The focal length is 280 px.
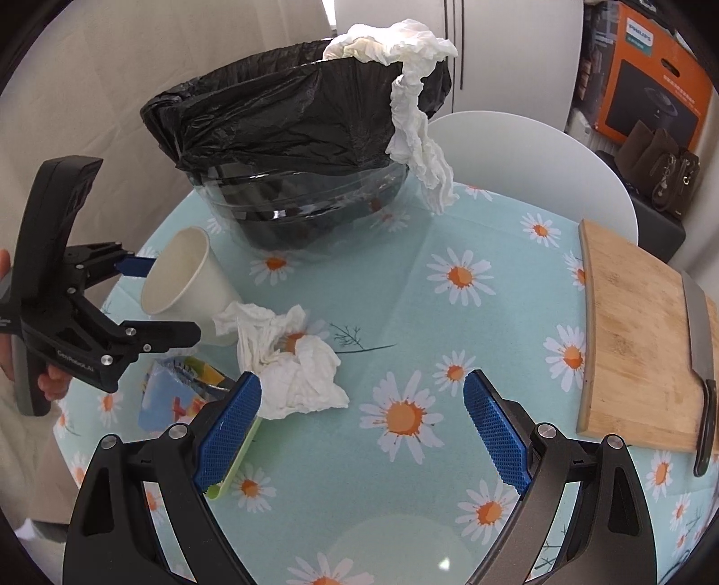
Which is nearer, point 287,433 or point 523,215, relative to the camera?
point 287,433

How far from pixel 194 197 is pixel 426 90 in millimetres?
397

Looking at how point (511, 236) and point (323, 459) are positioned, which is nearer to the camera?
point (323, 459)

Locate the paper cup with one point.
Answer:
[189,279]

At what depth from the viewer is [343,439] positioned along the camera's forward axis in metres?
0.183

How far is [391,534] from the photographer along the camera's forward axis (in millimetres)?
141

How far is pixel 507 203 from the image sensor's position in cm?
29.1

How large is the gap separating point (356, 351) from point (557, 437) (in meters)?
0.170

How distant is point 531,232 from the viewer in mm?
263

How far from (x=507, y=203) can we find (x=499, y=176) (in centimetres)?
8.9

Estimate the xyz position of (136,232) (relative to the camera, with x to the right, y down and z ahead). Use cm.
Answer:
(-51.5, -15.4, 47.6)

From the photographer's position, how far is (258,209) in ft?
0.647

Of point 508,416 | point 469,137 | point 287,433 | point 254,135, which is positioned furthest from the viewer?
point 469,137

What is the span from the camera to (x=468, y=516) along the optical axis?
140 millimetres

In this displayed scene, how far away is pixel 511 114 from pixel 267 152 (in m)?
0.373

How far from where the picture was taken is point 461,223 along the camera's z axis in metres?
0.279

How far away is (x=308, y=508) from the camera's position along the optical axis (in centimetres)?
15.6

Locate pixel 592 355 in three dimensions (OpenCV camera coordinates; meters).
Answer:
(0.203, 0.049, 0.173)
